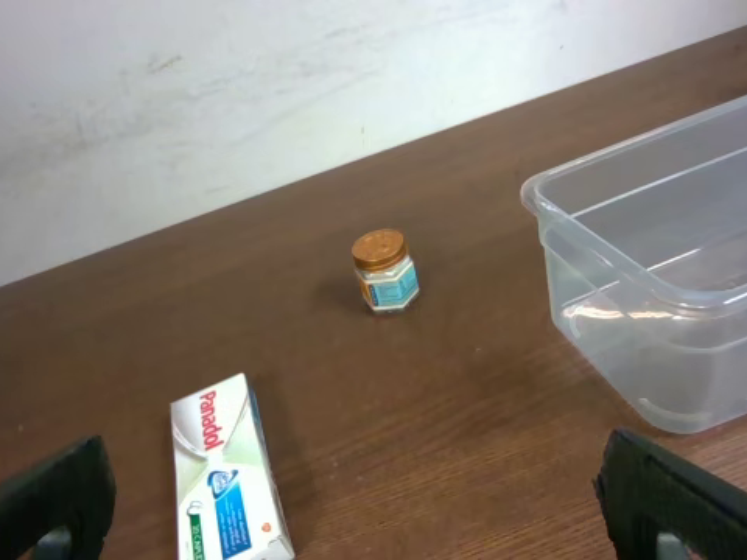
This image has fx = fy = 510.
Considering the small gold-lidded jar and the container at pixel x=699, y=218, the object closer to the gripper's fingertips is the small gold-lidded jar.
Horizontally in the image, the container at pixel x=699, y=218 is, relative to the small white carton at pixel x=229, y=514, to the right.
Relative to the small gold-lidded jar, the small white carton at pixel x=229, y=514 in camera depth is closer.
